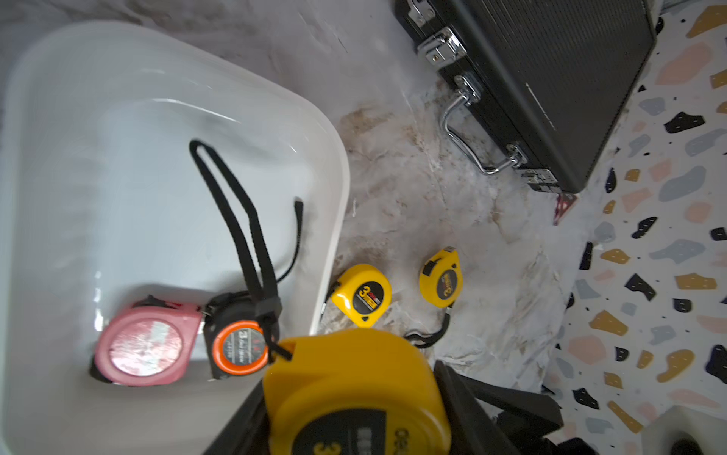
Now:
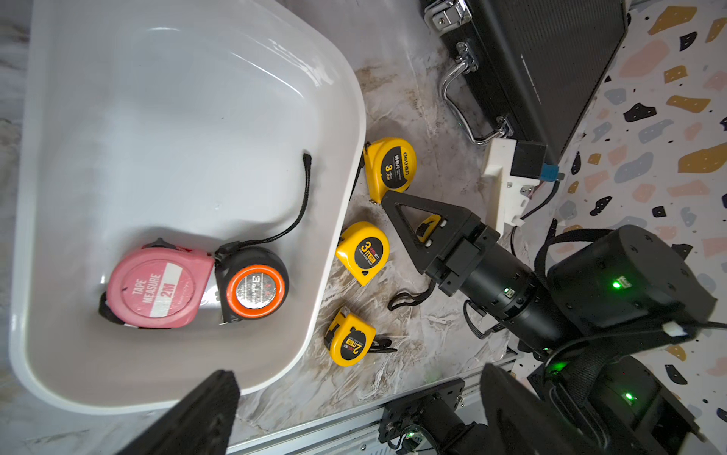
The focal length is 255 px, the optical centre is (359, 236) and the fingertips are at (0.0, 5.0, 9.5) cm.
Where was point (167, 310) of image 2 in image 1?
[155, 368]
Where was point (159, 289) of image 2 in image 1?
[147, 347]
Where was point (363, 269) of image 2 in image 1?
[363, 314]
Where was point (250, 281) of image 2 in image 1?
[237, 337]
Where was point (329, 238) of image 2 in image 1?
[317, 288]
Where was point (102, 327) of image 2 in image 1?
[93, 386]
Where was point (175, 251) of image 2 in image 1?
[163, 309]
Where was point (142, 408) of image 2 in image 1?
out of view
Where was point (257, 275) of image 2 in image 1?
[244, 330]
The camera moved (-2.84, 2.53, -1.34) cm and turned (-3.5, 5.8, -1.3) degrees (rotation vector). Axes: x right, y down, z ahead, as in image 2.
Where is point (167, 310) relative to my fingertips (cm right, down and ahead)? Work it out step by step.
Same point in image 1: (155, 368)
Lens distortion: small
With the camera's turn undone = (155, 368) rotated by (3.5, -5.8, 1.3) degrees = (113, 355)
Disparity in x = 113 - 167 = -54 px
Pixels from centre = 113 - 359 = -246 px
Depth = (focal length · move right - pixels from centre · move ahead) / disparity = (255 · (-2.84) - (-246) · (-1.34)) / (-54) = (-724.2 - 329.64) / (-54) = -1053.84 / (-54) = 19.5 cm
Right of the camera ≈ -14.7 cm
Down from the camera ≈ 5.2 cm
Offset = (right, down, depth) - fingertips = (-14.7, 5.2, 19.5) - (0.0, 5.0, 9.5) = (-14.7, 0.2, 10.0) cm
Between the fingers? no
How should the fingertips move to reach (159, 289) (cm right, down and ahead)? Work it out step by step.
Same point in image 1: (147, 347)
Lens distortion: small
With the camera's turn undone = (147, 347) rotated by (3.5, -5.8, 1.3) degrees = (103, 333)
Disparity in x = 103 - 159 = -56 px
Pixels from centre = 103 - 359 = -256 px
Depth = (focal length · move right - pixels from centre · move ahead) / disparity = (255 · (-2.84) - (-256) · (-1.34)) / (-56) = (-724.2 - 343.04) / (-56) = -1067.24 / (-56) = 19.1 cm
Right of the camera ≈ -15.0 cm
Down from the camera ≈ 3.7 cm
Offset = (right, down, depth) - fingertips = (-15.0, 3.7, 19.1) - (0.0, 5.0, 9.5) = (-15.0, -1.3, 9.6) cm
Between the fingers? no
